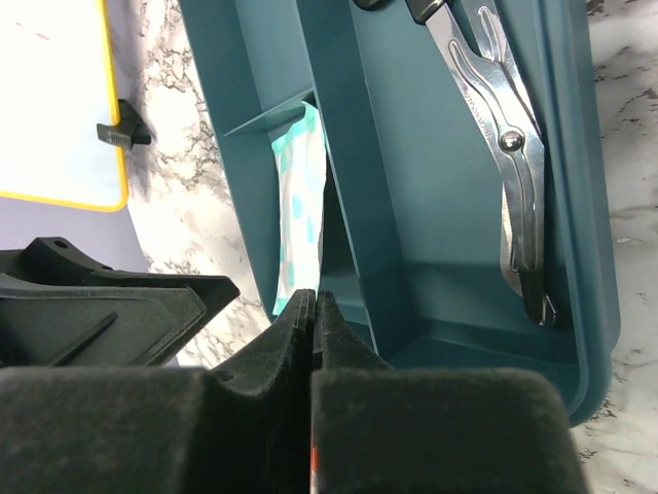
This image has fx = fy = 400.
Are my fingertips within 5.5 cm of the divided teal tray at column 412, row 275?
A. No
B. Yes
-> B
